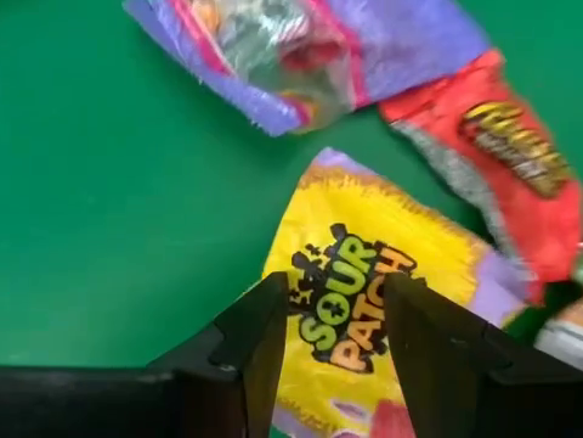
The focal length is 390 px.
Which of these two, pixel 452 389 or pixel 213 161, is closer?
pixel 452 389

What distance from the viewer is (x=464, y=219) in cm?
12.8

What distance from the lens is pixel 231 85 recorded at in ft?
0.344

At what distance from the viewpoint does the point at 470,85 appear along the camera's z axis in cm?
12.4

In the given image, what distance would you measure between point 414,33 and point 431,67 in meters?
0.012

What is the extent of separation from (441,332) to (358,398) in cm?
4.6

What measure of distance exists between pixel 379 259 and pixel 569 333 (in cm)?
6.0

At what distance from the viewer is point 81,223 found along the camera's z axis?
123 mm

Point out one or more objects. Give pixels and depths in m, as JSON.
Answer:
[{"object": "yellow crinkly Sour Patch packet", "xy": [361, 298], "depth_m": 0.104}]

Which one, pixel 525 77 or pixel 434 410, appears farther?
pixel 525 77

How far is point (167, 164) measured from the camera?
0.126 m

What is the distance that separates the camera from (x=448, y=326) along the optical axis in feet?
0.234

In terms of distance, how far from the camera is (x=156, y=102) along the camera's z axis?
0.128 metres

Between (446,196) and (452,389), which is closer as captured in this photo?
(452,389)

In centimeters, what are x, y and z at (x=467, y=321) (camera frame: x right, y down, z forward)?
(3.3, 1.9, 7.3)

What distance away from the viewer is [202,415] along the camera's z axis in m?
0.043

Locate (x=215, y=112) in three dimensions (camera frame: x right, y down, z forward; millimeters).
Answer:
(-25, -35, 129)
